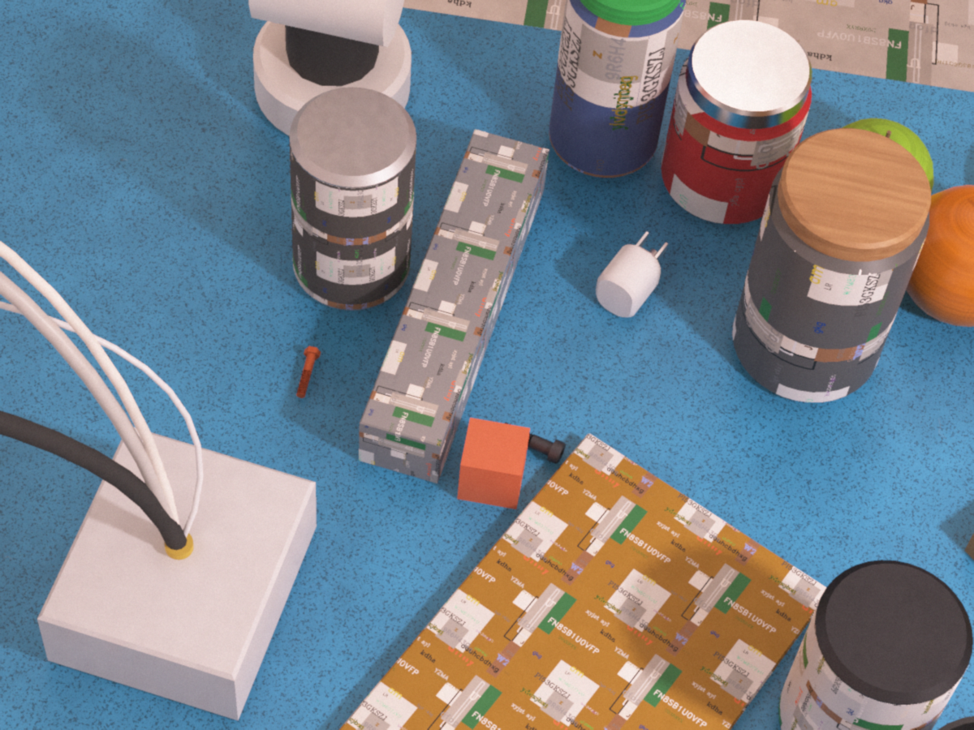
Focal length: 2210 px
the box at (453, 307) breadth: 49 mm
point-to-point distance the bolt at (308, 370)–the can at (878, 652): 359 mm
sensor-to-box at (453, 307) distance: 1191 mm
